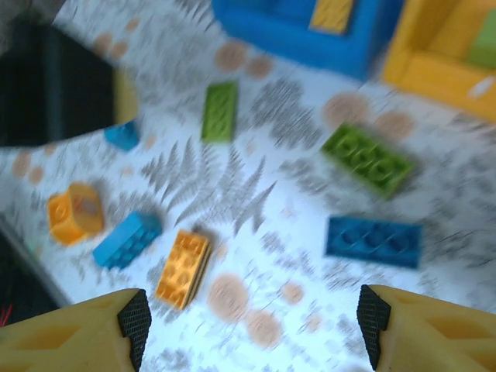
(1) Suppose you stand behind the camera facing the same way. Which shoulder, right or left, is the blue lego seen at x=136, y=232 closer to?
Solution: left
(2) If the photo were rotated 90 degrees clockwise, which would be further left: the blue lego seen at x=136, y=232 or the green brick seen at x=374, y=164?
Solution: the blue lego
(3) A hand reaching in from which edge of the photo is more likely to knock the green brick seen at x=374, y=164, right or left?
Solution: right
(4) To centre the blue lego seen at x=136, y=232, which direction would be productive to pan, left or right?
Solution: left
(5) Suppose a toy car drives from the blue brick seen at x=122, y=136 straight to the photo's left side. Does it have to cross the middle of the photo?
Solution: no
(6) If I tell someone standing where the camera is to look left of the blue brick seen at x=122, y=136 to find the green brick seen at x=374, y=164, is that correct advice?
Solution: no
